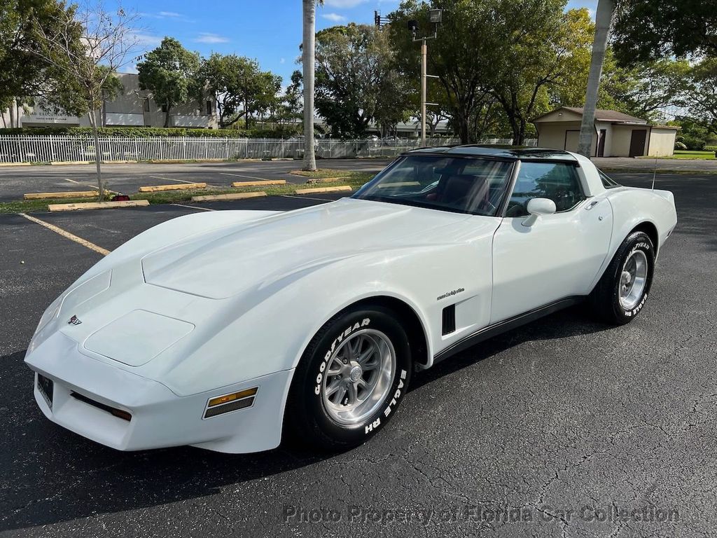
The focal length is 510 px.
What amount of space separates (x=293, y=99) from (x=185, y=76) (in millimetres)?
10160

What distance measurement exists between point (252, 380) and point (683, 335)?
349 cm

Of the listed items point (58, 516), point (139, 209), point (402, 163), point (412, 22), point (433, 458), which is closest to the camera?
point (58, 516)

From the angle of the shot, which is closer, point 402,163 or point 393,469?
point 393,469

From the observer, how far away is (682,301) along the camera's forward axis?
475 cm

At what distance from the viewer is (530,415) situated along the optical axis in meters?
2.85

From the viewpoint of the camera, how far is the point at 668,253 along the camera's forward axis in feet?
21.6

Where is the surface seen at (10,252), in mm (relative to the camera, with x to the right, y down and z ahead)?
(-4414, -209, 6512)

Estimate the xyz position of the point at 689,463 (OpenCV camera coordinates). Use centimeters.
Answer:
(156, 91, 242)

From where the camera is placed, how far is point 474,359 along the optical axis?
3.54 m

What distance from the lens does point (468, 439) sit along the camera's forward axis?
2621mm

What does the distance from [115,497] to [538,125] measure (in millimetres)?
48518

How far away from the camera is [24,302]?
14.9ft

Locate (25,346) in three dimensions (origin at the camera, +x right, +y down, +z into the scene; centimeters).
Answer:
(-235, 55, 362)

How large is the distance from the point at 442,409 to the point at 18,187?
15.7 m

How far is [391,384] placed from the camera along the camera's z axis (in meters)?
2.63

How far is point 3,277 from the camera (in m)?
5.35

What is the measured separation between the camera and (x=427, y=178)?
12.5ft

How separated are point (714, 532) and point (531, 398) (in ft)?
3.74

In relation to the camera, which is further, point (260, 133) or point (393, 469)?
point (260, 133)

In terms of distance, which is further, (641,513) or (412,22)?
(412,22)

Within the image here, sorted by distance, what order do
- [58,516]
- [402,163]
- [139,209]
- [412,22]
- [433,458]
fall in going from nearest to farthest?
[58,516] < [433,458] < [402,163] < [139,209] < [412,22]

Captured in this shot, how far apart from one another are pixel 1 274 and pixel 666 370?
20.4 ft
